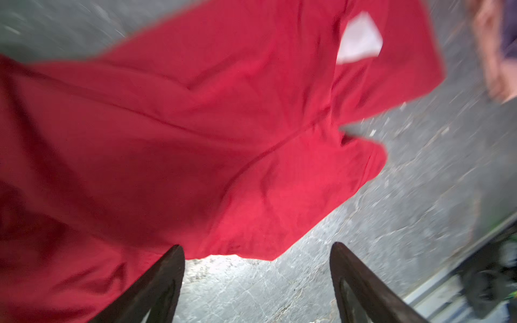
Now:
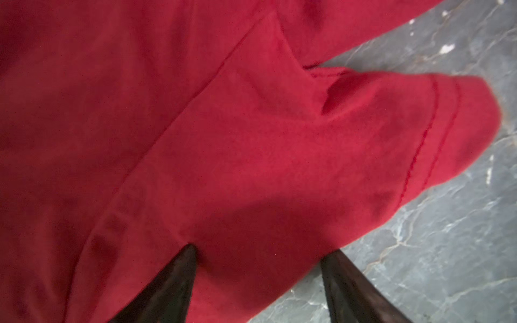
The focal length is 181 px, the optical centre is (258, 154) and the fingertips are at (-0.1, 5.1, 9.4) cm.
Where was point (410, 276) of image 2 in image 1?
[361, 227]
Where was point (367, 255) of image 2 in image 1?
[345, 214]
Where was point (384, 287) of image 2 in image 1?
[351, 232]
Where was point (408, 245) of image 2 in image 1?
[360, 211]
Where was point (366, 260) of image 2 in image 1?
[344, 217]
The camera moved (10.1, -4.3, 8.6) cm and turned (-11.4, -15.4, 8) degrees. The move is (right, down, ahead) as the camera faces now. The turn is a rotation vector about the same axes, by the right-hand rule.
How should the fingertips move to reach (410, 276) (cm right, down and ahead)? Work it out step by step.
In image 1: (361, 227)
Lens distortion: small
Without the rotation = (361, 227) rotated by (11.4, 15.4, -8) degrees = (439, 178)
Parallax in y = 178 - 276 = -98 px
Pixels from centre = 178 - 154 = 24 px
Depth = (focal length · move down - pixels from centre · move ahead) / parallax = (181 · (-4.3) - 24 · 8.6) / (-98) = (-778.3 - 206.4) / (-98) = -984.7 / (-98) = 10.0 cm
Right of the camera ≈ 8.4 cm
Down from the camera ≈ 6.4 cm
From the fingertips = (right, down, depth) - fingertips = (8.4, 6.4, 10.0) - (-0.1, 5.1, 9.4) = (8.5, 1.3, 0.6) cm
Would closing now pinch that exact spot? no
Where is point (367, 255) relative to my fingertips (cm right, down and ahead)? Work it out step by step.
In image 1: (345, 214)
Lens distortion: small
Without the rotation = (345, 214) rotated by (11.4, 15.4, -8) degrees = (417, 166)
Parallax in y = 166 - 255 = -89 px
Pixels from centre = 166 - 154 = 12 px
Depth = (focal length · move down - pixels from centre · move ahead) / parallax = (181 · (-4.3) - 12 · 8.6) / (-89) = (-778.3 - 103.2) / (-89) = -881.5 / (-89) = 9.9 cm
Right of the camera ≈ 6.0 cm
Down from the camera ≈ 5.2 cm
From the fingertips = (right, down, depth) - fingertips = (6.0, 5.2, 9.9) - (-0.1, 5.1, 9.4) = (6.1, 0.1, 0.5) cm
Would closing now pinch that exact spot? no
